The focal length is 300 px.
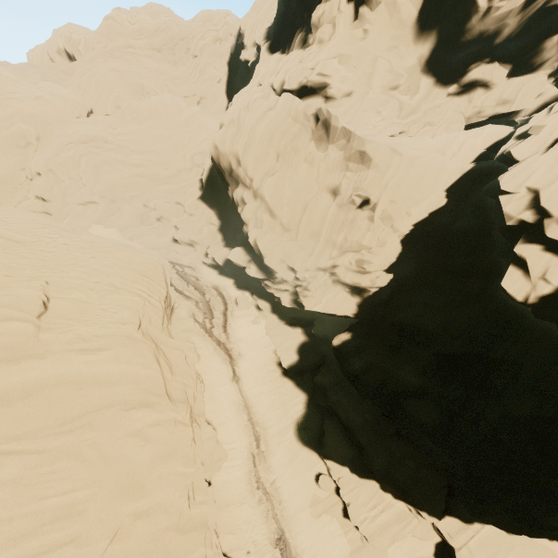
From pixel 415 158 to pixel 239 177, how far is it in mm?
13107

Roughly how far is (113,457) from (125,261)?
35.1 ft

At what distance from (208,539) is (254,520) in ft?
21.7

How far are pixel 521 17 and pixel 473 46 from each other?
9.81 ft

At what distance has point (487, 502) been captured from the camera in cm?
1416

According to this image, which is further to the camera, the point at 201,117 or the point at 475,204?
the point at 201,117

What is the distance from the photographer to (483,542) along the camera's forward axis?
677 inches

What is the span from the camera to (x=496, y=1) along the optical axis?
792 inches

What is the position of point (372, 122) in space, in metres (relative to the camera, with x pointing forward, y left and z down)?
(22.55, -7.11, -11.93)

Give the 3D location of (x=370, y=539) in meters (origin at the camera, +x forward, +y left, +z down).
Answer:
(18.07, -5.49, 15.60)

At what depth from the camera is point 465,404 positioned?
48.6ft

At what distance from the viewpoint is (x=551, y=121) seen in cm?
1528

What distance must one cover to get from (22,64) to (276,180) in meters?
48.9

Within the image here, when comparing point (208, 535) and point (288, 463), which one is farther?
point (288, 463)

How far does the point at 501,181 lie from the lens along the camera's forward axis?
46.0 ft

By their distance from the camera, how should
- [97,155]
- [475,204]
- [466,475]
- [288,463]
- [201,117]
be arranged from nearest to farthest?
[466,475] < [475,204] < [288,463] < [97,155] < [201,117]

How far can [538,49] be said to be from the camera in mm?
22226

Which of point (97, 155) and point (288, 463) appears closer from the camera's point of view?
point (288, 463)

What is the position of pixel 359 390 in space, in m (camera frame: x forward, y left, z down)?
(19.84, -5.33, 7.42)

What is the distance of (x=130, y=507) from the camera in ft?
33.8

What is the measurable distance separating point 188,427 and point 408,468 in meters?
14.9

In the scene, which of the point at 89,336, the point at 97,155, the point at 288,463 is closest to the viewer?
the point at 89,336

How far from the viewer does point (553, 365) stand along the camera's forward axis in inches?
470
